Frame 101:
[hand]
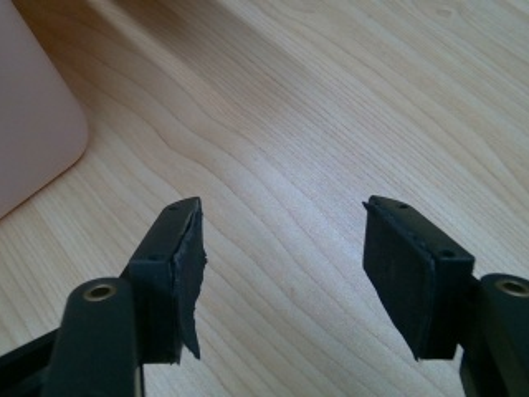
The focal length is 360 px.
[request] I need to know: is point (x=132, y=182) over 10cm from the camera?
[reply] yes
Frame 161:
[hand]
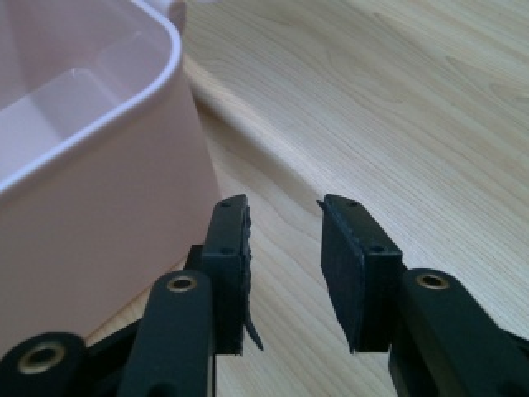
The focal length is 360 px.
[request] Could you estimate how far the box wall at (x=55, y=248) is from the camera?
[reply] It's 13.0cm away.
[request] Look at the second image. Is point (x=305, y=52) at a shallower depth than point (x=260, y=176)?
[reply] no
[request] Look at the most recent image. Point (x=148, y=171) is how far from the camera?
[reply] I'd say 13.8cm.
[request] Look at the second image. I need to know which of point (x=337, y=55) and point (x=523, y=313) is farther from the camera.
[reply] The farther one is point (x=337, y=55).
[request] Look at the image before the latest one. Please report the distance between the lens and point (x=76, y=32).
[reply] It's roughly 21.2cm from the lens.
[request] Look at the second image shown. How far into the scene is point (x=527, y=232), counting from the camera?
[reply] Maybe 21.2cm.
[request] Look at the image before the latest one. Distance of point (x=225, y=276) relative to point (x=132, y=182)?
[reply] Looks like 6.6cm.
